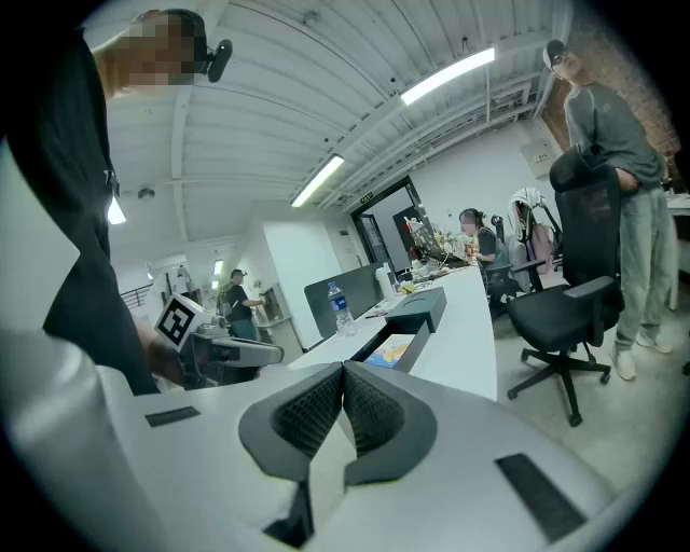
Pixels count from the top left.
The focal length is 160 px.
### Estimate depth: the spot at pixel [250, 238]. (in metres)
Roughly 2.9 m from the viewpoint.

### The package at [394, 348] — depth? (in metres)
I'd say 0.4 m.

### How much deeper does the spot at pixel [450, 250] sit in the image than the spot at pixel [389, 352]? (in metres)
Depth difference is 1.2 m.

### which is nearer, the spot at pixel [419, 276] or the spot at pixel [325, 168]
The spot at pixel [419, 276] is closest.

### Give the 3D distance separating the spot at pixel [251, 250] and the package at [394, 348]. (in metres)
Approximately 3.4 m.

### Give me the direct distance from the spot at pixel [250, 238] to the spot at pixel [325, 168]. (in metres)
It's about 2.0 m.

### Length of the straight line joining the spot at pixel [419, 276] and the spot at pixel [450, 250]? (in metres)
Just about 0.7 m.

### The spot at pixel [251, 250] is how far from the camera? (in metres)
That's 3.0 m.

